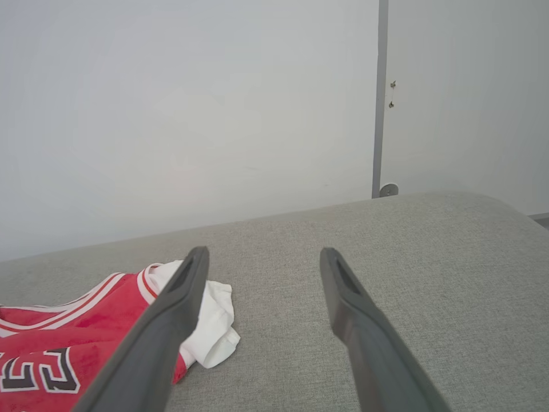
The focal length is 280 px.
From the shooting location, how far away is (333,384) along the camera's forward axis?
219mm

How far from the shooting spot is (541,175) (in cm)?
71.5

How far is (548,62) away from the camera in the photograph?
0.58 m

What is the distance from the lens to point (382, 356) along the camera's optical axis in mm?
66

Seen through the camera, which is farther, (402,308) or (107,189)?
(107,189)

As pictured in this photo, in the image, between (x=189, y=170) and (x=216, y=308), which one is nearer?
(x=216, y=308)

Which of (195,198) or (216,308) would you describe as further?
(195,198)

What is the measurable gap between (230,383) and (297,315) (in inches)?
3.24

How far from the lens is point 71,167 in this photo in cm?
52.6

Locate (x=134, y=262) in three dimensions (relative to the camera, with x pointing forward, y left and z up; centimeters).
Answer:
(38.2, 19.4, -7.9)

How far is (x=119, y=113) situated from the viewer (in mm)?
488

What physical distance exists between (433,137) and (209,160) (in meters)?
0.49

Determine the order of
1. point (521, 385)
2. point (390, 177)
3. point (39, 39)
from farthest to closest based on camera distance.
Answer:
1. point (390, 177)
2. point (39, 39)
3. point (521, 385)

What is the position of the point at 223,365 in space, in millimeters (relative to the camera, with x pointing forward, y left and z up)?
(240, 43, -136)

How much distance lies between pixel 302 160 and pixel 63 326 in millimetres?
453

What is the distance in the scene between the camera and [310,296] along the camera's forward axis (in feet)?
0.95

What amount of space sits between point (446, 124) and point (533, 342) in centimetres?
52.4

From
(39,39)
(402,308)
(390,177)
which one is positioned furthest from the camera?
(390,177)

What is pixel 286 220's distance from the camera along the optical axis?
42.4cm

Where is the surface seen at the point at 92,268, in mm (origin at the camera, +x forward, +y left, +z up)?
(387, 258, -89)

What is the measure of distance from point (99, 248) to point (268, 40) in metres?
0.43

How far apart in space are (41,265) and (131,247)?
6.05 inches

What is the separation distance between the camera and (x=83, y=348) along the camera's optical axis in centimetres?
22.0
